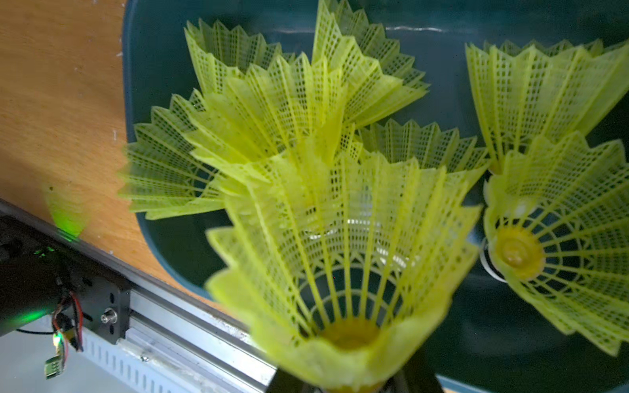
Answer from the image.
extra depth of pixel column 39, row 270 over pixel column 465, row 340: 17.2 centimeters.
extra depth of pixel column 481, row 287 over pixel column 622, row 271: 6.0 centimeters.
pixel column 511, row 83 depth: 9.8 centimeters.
pixel column 294, row 80 z-depth: 11.9 centimeters.
depth at pixel column 624, row 267: 8.7 centimeters.
dist pixel column 481, row 287 to pixel column 465, row 340: 3.6 centimeters.
pixel column 511, row 83 / pixel column 39, row 270 distance: 41.8 centimeters.
